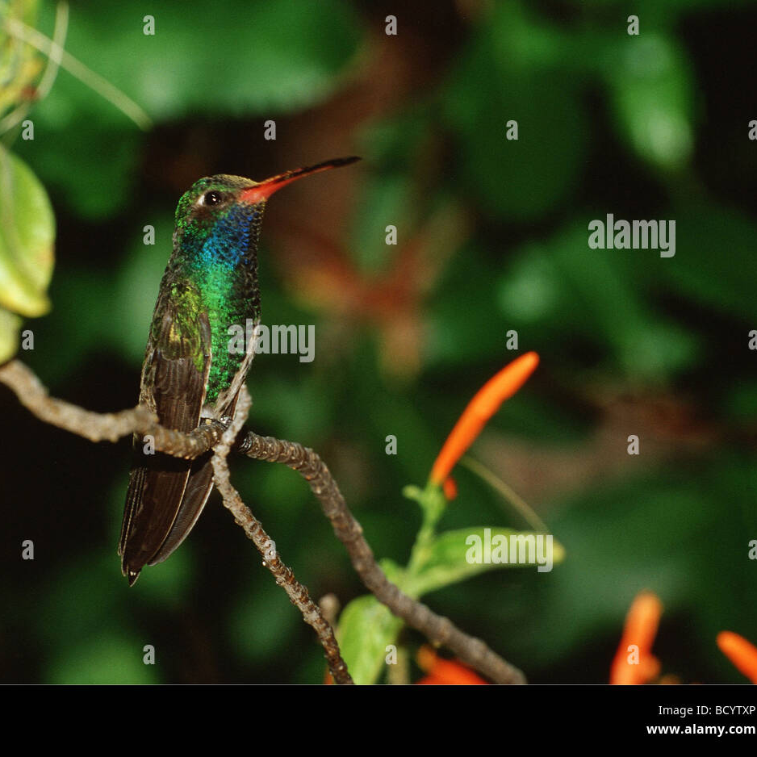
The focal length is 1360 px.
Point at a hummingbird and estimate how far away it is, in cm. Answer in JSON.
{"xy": [197, 351], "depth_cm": 26.8}
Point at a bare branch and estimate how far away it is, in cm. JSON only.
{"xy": [271, 549], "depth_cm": 23.5}
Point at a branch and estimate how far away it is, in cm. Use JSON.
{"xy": [196, 447], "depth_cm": 22.9}
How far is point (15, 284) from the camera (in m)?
0.201
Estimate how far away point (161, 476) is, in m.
0.252
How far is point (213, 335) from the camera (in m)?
0.270
